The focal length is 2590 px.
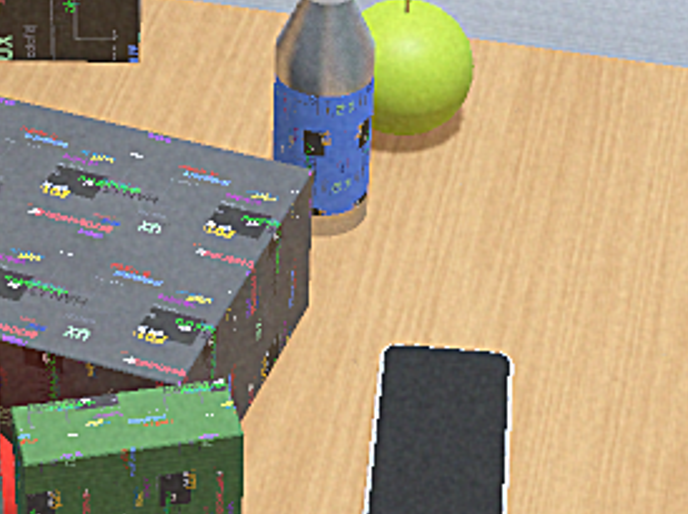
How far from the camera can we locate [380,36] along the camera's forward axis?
58.37 inches

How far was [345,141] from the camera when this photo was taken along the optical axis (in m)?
1.409

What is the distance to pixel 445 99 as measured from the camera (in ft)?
4.890

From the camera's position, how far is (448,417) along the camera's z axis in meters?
1.316

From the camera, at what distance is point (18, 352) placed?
4.010ft

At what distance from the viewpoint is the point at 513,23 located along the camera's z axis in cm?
175.4

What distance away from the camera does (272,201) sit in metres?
1.315
